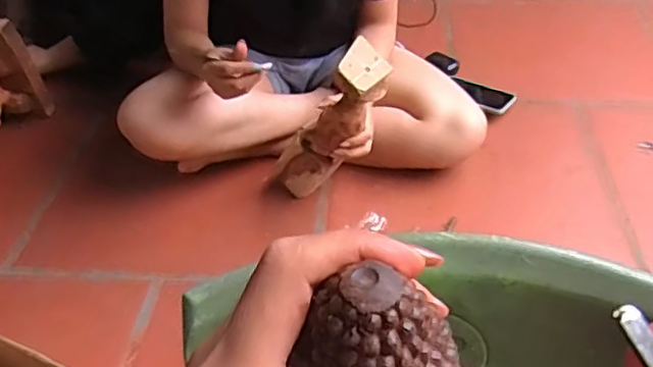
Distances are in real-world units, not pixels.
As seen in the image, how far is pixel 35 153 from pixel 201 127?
1.302 feet

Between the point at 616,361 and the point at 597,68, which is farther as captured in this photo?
the point at 597,68

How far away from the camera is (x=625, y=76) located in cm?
133.7

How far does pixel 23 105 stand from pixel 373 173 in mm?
716

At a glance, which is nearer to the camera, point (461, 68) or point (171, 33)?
point (171, 33)

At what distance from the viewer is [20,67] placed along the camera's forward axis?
1.20 m

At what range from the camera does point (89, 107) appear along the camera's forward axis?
4.284 feet

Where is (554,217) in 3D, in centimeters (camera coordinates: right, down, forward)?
(37.3, 5.6, 102.9)

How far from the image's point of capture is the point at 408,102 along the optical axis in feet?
3.53

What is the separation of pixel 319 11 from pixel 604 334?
0.82 meters

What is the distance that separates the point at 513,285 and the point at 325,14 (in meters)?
0.81

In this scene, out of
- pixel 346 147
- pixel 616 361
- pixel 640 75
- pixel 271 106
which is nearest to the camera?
pixel 616 361

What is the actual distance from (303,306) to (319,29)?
3.193 ft

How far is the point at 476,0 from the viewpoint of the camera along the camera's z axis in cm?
159.2

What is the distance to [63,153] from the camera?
1221 millimetres

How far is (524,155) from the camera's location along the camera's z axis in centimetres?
112.9

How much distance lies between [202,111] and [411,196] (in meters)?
0.39

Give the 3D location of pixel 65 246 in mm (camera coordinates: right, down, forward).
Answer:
(-443, 107, 1070)

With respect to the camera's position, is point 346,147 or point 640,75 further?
point 640,75

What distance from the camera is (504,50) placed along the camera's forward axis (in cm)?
147.8

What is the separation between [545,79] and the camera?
1.40m

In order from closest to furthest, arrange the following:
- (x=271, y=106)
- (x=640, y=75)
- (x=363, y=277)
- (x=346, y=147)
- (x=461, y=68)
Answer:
(x=363, y=277) → (x=346, y=147) → (x=271, y=106) → (x=640, y=75) → (x=461, y=68)

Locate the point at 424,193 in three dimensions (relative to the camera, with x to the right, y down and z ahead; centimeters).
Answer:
(17.2, 1.7, 110.3)
